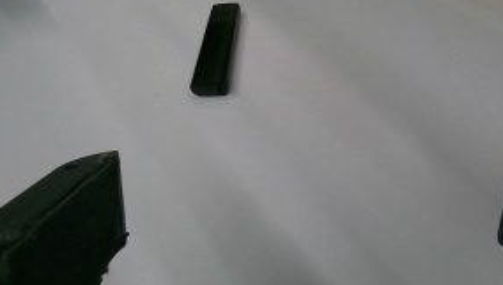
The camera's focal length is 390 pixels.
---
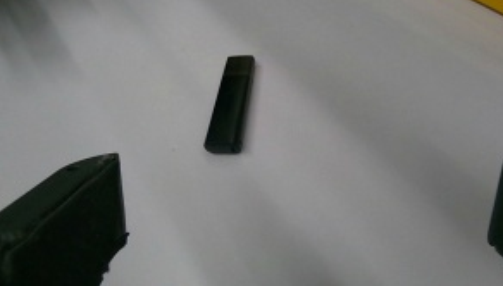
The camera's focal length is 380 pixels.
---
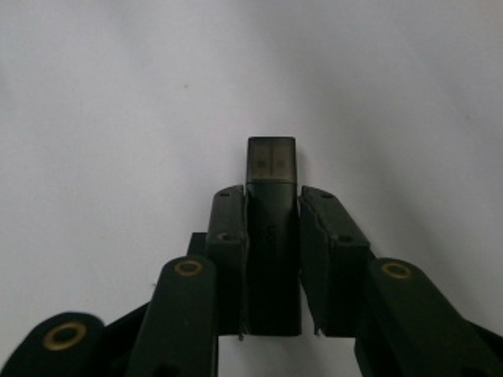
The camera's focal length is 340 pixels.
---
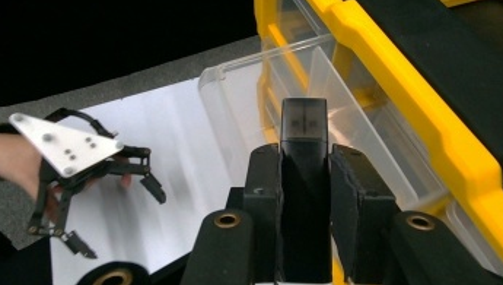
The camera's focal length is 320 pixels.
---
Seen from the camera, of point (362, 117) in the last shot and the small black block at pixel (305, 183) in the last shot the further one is point (362, 117) in the last shot.
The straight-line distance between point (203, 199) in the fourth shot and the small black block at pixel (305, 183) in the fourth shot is 39cm.
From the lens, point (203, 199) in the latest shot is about 47cm away.
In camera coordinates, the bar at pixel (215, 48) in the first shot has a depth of 20cm.
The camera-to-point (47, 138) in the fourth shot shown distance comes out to 31cm.
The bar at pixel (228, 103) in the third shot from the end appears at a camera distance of 20cm.
